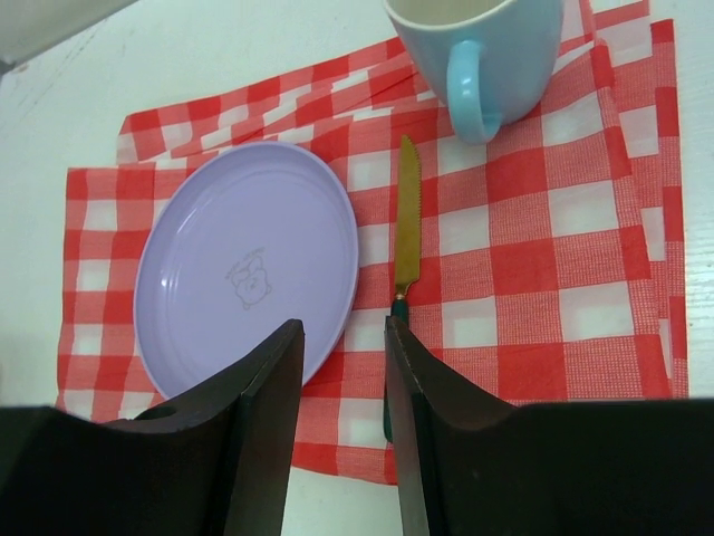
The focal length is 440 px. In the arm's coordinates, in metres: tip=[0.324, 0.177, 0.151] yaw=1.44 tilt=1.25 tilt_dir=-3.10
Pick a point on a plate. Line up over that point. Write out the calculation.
Plate: pixel (251, 248)
Spot straight below the gripper: (445, 364)
Error right in the picture ≈ -0.141 m
Error up in the picture ≈ 0.095 m
Picture right, in the arm's axes = (cos(yaw), sin(yaw)) = (cos(1.44), sin(1.44)) = (0.130, 0.991)
Picture up, in the arm's axes = (-sin(yaw), cos(yaw)) = (-0.991, 0.130)
Move = error right × picture right + error up × picture up = -0.141 × (0.130, 0.991) + 0.095 × (-0.991, 0.130) = (-0.112, -0.127) m
Target = tip + move = (0.324, 0.177) + (-0.112, -0.127) = (0.212, 0.050) m
Distance to move = √((-0.112)² + (-0.127)²) = 0.169 m
Lined up already (within 0.02 m)? 0.169 ≥ 0.02, so no
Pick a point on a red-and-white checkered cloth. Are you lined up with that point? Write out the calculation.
Red-and-white checkered cloth: pixel (537, 304)
Spot straight below the gripper: (445, 364)
Error right in the picture ≈ 0.052 m
Error up in the picture ≈ 0.028 m
Picture right, in the arm's axes = (cos(yaw), sin(yaw)) = (cos(1.44), sin(1.44)) = (0.130, 0.991)
Picture up, in the arm's axes = (-sin(yaw), cos(yaw)) = (-0.991, 0.130)
Move = error right × picture right + error up × picture up = 0.052 × (0.130, 0.991) + 0.028 × (-0.991, 0.130) = (-0.021, 0.055) m
Target = tip + move = (0.324, 0.177) + (-0.021, 0.055) = (0.303, 0.232) m
Distance to move = √((-0.021)² + 0.055²) = 0.059 m
Lined up (within 0.02 m)? 0.059 ≥ 0.02, so no
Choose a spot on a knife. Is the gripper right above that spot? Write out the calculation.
Knife: pixel (407, 245)
Spot straight below the gripper: (445, 364)
Error right in the picture ≈ -0.018 m
Error up in the picture ≈ 0.075 m
Picture right, in the arm's axes = (cos(yaw), sin(yaw)) = (cos(1.44), sin(1.44)) = (0.130, 0.991)
Picture up, in the arm's axes = (-sin(yaw), cos(yaw)) = (-0.991, 0.130)
Move = error right × picture right + error up × picture up = -0.018 × (0.130, 0.991) + 0.075 × (-0.991, 0.130) = (-0.077, -0.008) m
Target = tip + move = (0.324, 0.177) + (-0.077, -0.008) = (0.247, 0.169) m
Distance to move = √((-0.077)² + (-0.008)²) = 0.077 m
Lined up (within 0.02 m)? 0.077 ≥ 0.02, so no
